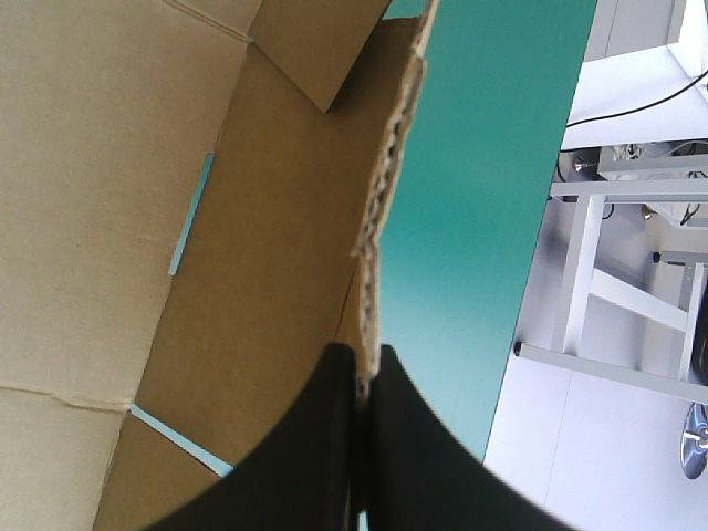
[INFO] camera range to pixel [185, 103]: 26.1 centimetres
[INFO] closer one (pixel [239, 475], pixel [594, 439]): Pixel [239, 475]
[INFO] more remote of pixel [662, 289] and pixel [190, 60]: Pixel [662, 289]
